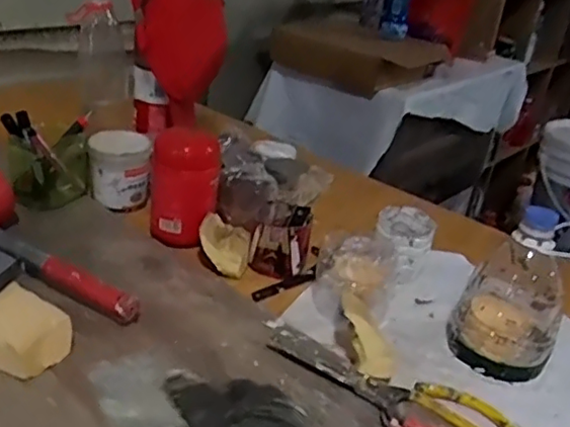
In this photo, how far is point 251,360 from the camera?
60.5 centimetres

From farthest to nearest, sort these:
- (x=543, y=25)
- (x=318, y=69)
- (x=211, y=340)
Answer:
(x=543, y=25) > (x=318, y=69) > (x=211, y=340)

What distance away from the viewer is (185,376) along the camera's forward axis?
0.529 metres

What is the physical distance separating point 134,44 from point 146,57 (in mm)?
42

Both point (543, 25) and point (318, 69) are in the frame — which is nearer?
point (318, 69)

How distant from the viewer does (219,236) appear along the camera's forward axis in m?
0.769

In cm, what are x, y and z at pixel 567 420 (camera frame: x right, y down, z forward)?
(26.9, 19.7, 61.0)

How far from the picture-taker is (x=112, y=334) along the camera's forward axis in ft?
2.005

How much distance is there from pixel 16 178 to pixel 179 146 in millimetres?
226

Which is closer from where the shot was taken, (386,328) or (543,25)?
(386,328)

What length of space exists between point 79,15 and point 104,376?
0.499 m

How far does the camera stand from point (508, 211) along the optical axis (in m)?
2.319

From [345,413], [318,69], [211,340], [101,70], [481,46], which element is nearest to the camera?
[345,413]

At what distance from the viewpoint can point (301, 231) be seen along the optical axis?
0.731 m

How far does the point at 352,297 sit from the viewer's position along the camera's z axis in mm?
637

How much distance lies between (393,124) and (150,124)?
66.1 cm

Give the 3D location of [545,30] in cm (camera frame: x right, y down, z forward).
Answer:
(89.1, -62.7, 219.1)

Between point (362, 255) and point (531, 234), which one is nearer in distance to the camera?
point (531, 234)

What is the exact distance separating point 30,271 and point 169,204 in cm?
17.8

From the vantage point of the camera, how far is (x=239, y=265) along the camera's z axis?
732 millimetres

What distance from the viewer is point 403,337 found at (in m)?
0.683

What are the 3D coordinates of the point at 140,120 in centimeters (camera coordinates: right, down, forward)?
(-21.7, -13.9, 93.3)

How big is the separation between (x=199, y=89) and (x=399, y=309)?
1.374 feet
